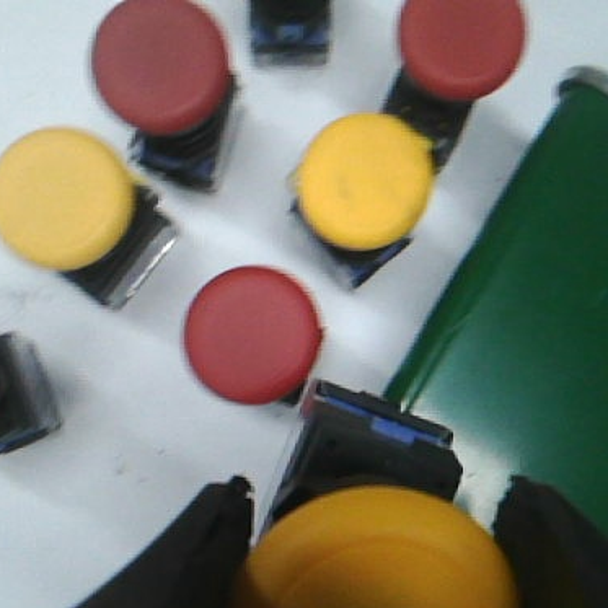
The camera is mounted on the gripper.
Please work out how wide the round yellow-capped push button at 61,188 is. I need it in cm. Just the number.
3.8

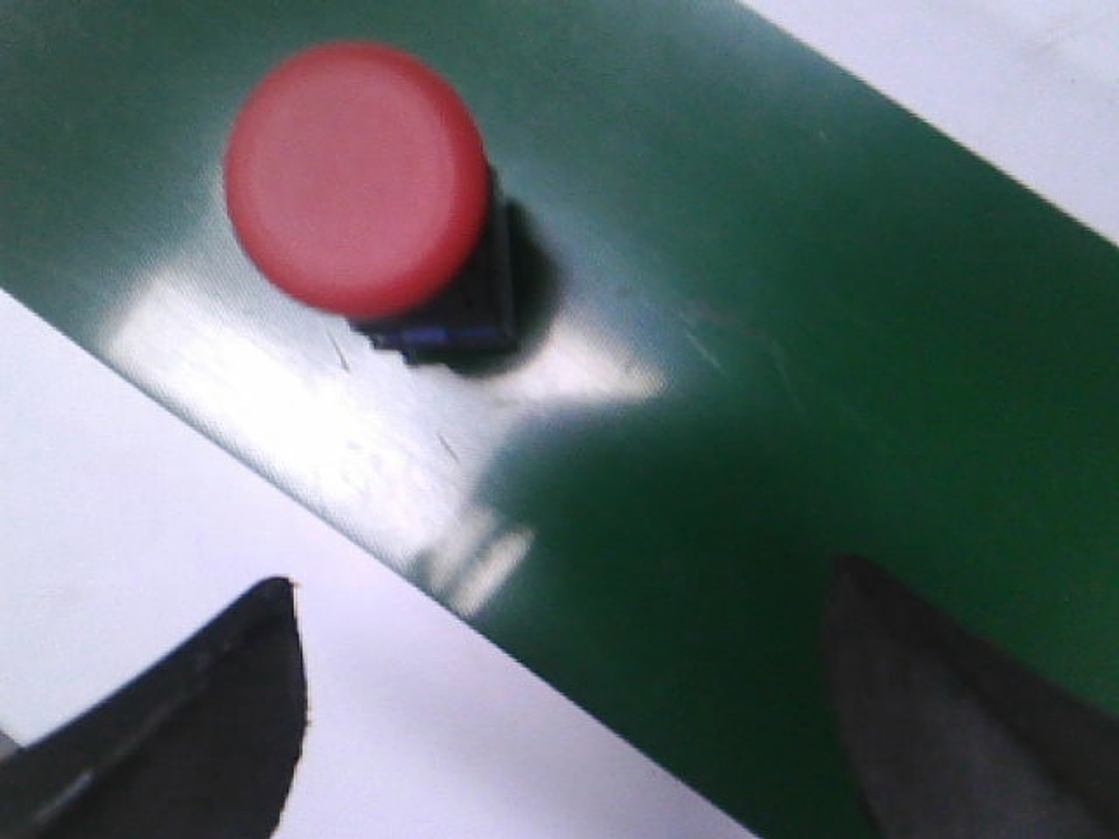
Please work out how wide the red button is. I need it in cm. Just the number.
3.4

